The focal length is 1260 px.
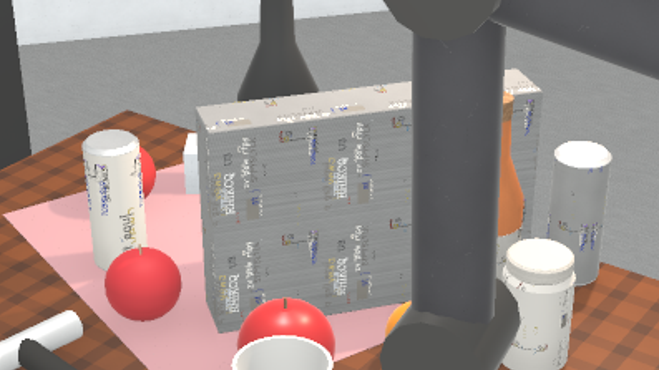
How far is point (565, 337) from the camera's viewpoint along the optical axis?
1.071 metres

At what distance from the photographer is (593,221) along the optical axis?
1178 millimetres

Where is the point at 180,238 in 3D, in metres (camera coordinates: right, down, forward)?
(-0.153, 0.055, 1.297)

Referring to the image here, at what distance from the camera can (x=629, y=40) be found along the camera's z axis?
2.132 feet

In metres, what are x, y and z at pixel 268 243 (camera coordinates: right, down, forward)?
(-0.054, 0.051, 1.113)

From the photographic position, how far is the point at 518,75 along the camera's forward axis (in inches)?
45.61

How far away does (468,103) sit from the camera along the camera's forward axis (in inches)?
27.85

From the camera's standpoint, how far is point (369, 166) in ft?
3.638

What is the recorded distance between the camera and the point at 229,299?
112.8 cm

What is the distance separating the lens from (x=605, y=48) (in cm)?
66.0

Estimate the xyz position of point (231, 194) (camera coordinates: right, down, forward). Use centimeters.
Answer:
(-8.4, 0.9, 108.1)

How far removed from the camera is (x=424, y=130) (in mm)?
724
